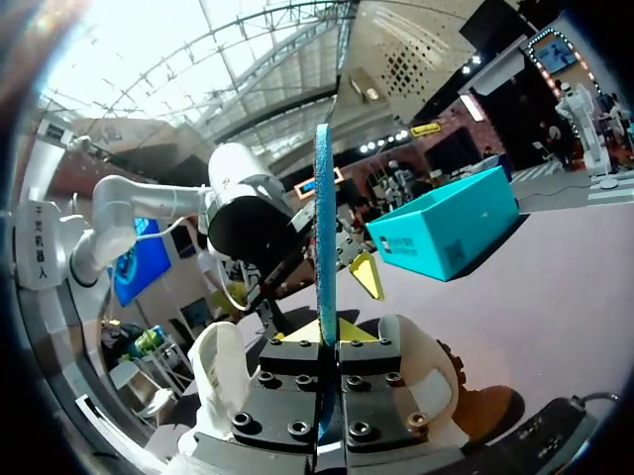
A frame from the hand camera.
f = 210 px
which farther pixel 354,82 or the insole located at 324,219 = Pixel 354,82
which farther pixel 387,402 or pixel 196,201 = Pixel 196,201
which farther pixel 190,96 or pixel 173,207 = Pixel 190,96
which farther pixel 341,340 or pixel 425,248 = Pixel 425,248
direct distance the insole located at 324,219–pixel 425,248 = 34.9 centimeters
